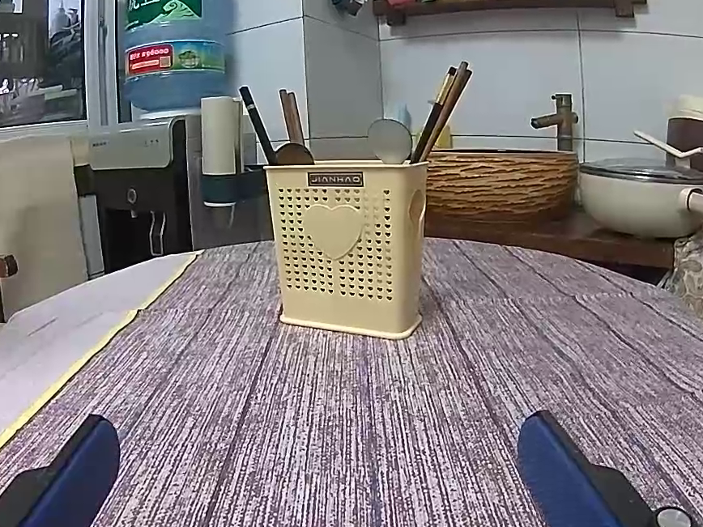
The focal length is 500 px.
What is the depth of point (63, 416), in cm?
32.0
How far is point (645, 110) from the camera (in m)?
1.03
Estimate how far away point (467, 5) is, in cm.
114.7
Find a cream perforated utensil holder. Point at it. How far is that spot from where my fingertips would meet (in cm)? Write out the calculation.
Where the fingertips would meet: pixel (322, 412), depth: about 12.9 cm
Cream perforated utensil holder: pixel (346, 222), depth: about 43.1 cm
Ahead = object depth - fingertip depth = 43.1 - 12.9 = 30.2 cm
Right of the fingertips: about 2.3 cm
Down from the fingertips: about -8.2 cm
Distance = sqrt(ahead^2 + right^2 + down^2) = sqrt(30.2^2 + 2.3^2 + (-8.2)^2) = 31.4 cm
